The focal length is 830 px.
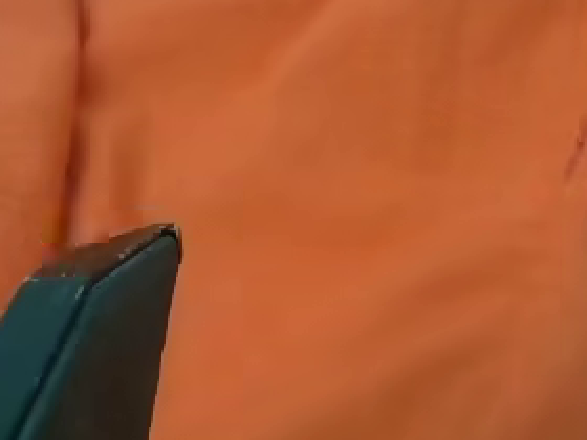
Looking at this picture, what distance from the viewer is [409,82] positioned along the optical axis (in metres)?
0.214

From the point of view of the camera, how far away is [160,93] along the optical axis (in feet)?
0.778

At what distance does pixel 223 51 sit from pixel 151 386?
0.530ft

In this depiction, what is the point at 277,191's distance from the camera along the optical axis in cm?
20.6

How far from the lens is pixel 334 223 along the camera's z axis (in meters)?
0.195

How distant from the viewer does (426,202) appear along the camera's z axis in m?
0.191

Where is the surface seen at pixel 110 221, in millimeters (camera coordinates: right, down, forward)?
(-46, 0, 214)

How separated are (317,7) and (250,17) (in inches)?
0.80

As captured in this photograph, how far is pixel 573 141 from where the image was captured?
0.617ft

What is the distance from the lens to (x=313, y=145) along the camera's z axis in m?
0.212

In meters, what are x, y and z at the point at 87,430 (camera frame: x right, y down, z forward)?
(-0.018, 0.018, 0.074)

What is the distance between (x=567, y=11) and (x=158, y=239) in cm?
15.6

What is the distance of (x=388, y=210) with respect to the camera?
0.193 m

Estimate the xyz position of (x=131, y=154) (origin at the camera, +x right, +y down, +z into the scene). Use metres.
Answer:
(-0.043, -0.018, 0.226)

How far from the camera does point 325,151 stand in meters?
0.209
